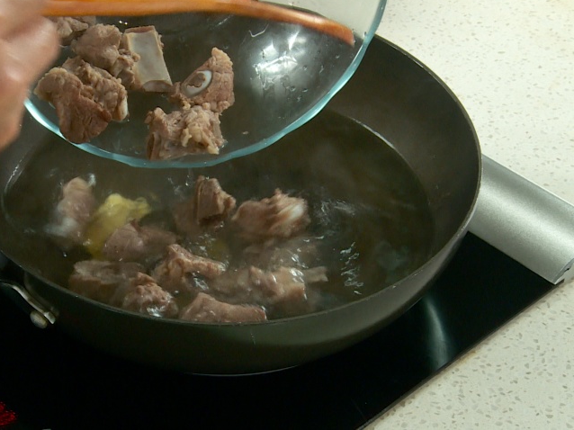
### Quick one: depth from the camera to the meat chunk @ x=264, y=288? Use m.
Roughly 0.697 metres from the viewpoint.

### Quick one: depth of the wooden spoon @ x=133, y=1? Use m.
Roughly 0.614 metres from the viewpoint.

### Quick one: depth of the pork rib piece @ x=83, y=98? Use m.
Roughly 0.664 metres from the viewpoint.

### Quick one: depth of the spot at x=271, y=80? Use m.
Roughly 0.701 metres from the viewpoint.

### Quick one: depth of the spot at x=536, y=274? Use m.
Roughly 0.712 metres from the viewpoint.

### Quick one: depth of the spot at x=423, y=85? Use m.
Roughly 0.798 metres from the viewpoint.

